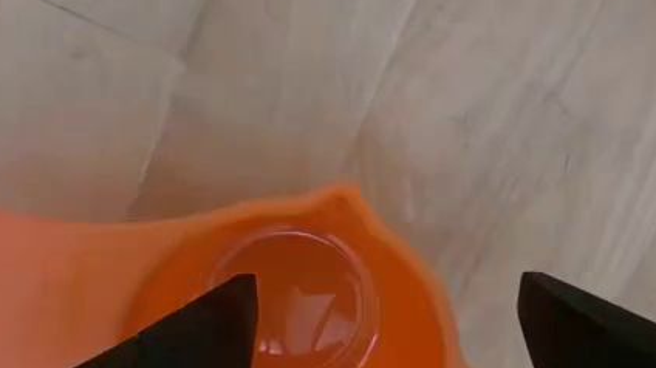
Prompt: Let me know the depth of the measuring cup at (307, 334).
(A) 298mm
(B) 137mm
(C) 63mm
Response: B

Prompt: Who's closer to the camera, the spot at (406, 252) or the spot at (118, 200)?
(A) the spot at (406, 252)
(B) the spot at (118, 200)
Response: A

Prompt: How far is the spot at (82, 254) from where the picture was taken?
(A) 46mm
(B) 95mm
Response: B

